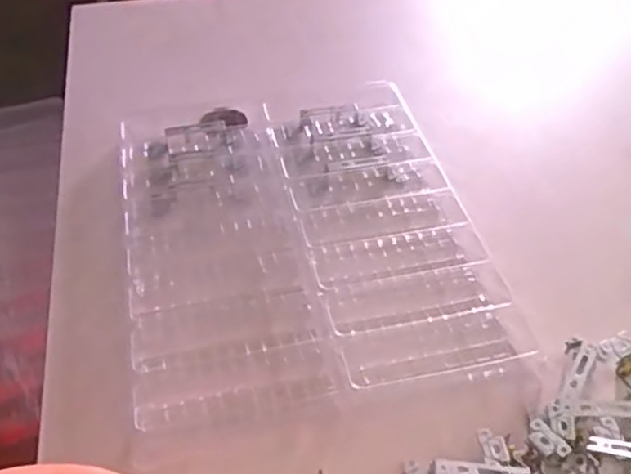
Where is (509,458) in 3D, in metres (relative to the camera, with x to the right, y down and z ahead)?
(0.143, 0.163, 0.481)

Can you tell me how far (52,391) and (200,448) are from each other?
0.137 m

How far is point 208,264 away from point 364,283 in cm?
15.7

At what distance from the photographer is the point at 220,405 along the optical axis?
538 mm

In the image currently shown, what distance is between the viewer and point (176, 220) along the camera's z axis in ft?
2.268

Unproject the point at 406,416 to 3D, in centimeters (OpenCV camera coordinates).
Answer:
(7.3, 14.4, 52.3)

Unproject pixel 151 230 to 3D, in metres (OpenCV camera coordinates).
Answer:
(-0.171, -0.007, 0.680)

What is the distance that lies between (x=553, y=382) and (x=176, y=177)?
444mm

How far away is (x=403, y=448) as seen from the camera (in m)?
0.504

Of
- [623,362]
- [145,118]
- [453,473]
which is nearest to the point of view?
[453,473]

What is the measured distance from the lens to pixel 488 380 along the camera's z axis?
0.547 metres

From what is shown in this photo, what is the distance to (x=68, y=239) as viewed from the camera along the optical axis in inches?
25.98

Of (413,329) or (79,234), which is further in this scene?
(79,234)

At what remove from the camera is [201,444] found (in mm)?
507

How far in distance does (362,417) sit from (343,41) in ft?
2.582

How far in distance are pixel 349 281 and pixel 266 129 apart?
255 millimetres

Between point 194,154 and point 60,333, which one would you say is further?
point 194,154

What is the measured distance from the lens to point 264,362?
555 millimetres

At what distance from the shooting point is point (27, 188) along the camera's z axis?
2.739 ft

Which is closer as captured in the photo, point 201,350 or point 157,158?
point 201,350

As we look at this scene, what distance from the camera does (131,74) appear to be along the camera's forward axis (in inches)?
39.13

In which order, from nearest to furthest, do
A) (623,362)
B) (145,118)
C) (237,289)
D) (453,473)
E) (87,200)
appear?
(453,473), (623,362), (237,289), (87,200), (145,118)

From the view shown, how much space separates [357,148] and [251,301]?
0.263 m
